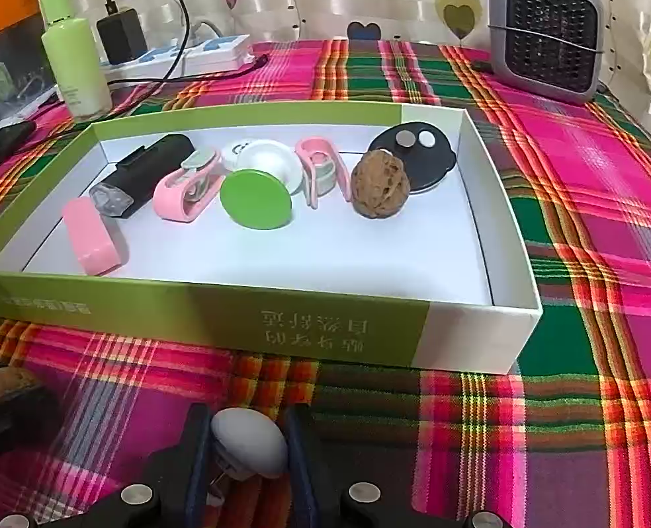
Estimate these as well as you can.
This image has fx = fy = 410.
Can you tell if point x=53, y=140 is closer to the camera than point x=94, y=152? True or false?

false

Can you tell if point x=375, y=353 is closer to the camera than point x=250, y=490? True or false?

false

distance camera point x=90, y=419
Reply in plain English.

The depth is 123 millimeters.

Please tell me the depth of point x=237, y=310 as seen from the camera. Reply in plain English.

It's about 126 millimeters away.

depth of point x=29, y=464
Reply in plain English.

It's roughly 106 millimeters from the lens.

I want to know how far point x=90, y=419 is from point x=94, y=152. Reply in plain English.

~192 millimeters

